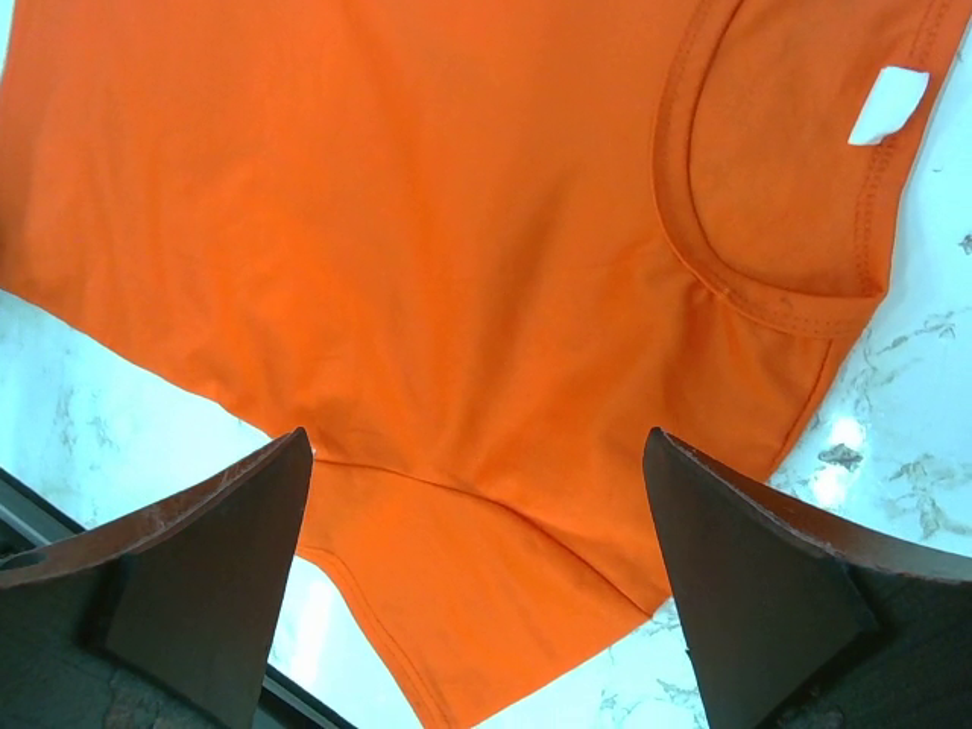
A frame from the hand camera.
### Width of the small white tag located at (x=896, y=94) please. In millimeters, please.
14 mm.

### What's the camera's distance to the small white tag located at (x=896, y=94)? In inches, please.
7.7 in.

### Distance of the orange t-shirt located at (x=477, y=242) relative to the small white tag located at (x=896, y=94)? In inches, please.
6.4 in.

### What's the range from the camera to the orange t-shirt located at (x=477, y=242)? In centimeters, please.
27.0 cm.

